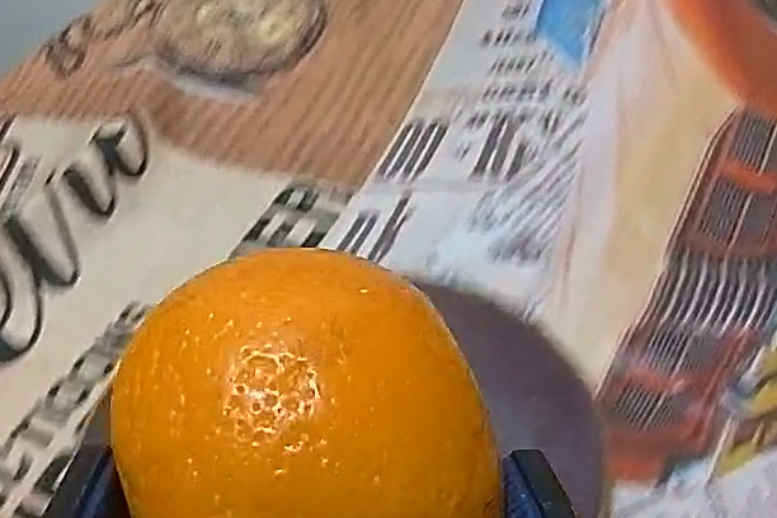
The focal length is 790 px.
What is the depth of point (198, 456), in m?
0.097
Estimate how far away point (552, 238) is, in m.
0.365
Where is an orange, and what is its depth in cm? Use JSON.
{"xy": [302, 444], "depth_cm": 9.5}
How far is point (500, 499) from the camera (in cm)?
10.6
